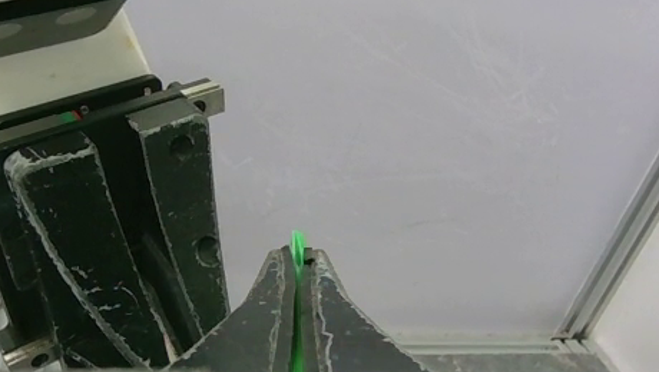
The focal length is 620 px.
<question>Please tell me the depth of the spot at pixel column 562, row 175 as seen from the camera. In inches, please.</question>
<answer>31.4in</answer>
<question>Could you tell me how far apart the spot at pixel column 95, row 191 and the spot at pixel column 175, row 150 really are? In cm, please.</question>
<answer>2.5cm</answer>
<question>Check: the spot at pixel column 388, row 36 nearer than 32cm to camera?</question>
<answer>no</answer>
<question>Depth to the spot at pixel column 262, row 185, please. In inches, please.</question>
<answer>27.6in</answer>
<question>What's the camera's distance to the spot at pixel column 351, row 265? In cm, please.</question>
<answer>79.3cm</answer>
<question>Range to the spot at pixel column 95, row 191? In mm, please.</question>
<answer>160mm</answer>
